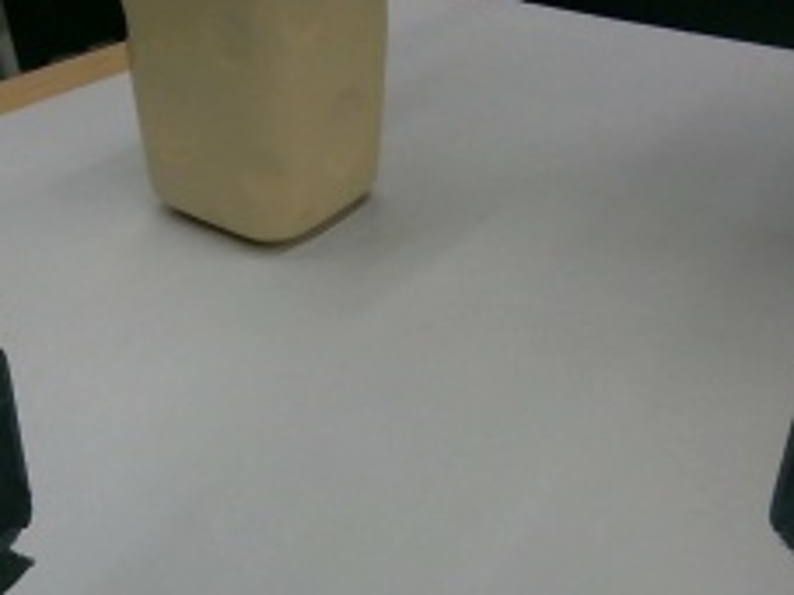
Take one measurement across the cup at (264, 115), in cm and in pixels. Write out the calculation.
True size ~ 9.7 cm
Edges: (138, 115), (383, 115)
Apparent size = 383 - 138 = 245 px
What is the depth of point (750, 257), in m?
0.315
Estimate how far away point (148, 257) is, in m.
0.304
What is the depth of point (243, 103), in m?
0.266
